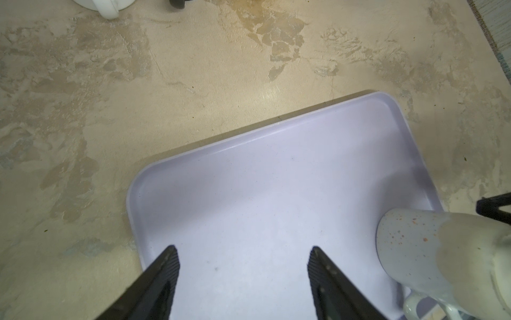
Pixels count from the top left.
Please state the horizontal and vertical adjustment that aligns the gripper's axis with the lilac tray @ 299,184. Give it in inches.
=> To center the lilac tray @ 299,184 on the tool axis, the gripper moves 2.7 in to the right and 1.7 in down.
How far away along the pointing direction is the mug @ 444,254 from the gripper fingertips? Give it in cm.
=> Along the tool axis, the mug @ 444,254 sits beyond the tool tip by 4.9 cm.
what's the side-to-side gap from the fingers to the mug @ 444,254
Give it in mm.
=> To line the gripper up with the mug @ 444,254, it needs to move 191 mm to the right.
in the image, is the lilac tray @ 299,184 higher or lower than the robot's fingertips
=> The lilac tray @ 299,184 is higher in the image.
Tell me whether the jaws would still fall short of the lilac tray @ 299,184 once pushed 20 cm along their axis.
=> No.
